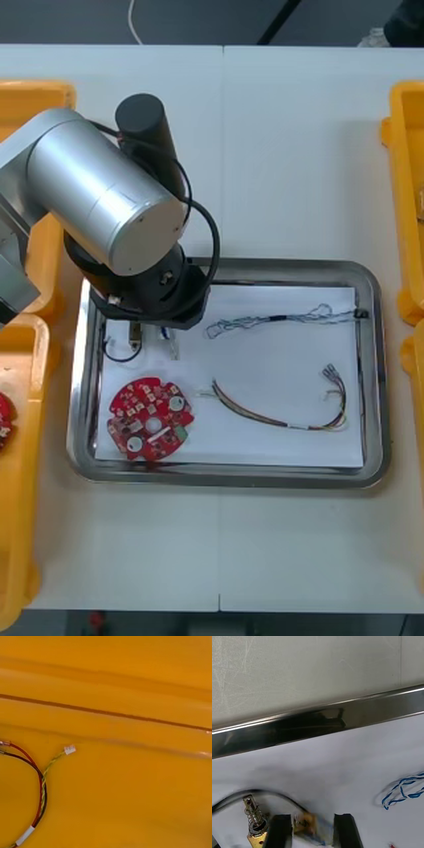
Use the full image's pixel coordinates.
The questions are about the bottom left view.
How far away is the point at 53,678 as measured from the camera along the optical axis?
0.172m

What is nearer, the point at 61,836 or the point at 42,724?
the point at 42,724

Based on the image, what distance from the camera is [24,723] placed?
0.178 m

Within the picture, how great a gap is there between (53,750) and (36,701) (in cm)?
7.8

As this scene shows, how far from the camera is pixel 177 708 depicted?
0.177 metres

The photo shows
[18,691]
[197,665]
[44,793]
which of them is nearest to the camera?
[18,691]

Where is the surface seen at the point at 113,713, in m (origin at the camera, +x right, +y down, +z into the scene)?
(0.004, -0.016, 0.177)

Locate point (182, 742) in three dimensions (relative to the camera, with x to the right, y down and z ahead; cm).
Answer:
(4.4, 0.0, 18.1)

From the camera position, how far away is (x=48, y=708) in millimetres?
176

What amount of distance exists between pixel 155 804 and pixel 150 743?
0.095 m

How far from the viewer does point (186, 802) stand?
0.849 ft

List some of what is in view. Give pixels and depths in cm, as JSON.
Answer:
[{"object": "yellow plastic bin", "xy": [133, 836], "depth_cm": 26.6}]

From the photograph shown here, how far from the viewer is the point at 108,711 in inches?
6.95

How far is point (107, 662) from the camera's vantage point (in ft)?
0.760

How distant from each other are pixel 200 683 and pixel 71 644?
10.1 centimetres

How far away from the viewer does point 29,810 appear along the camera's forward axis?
0.849ft

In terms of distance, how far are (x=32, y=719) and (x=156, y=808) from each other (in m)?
0.138

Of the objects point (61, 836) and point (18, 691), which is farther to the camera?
point (61, 836)
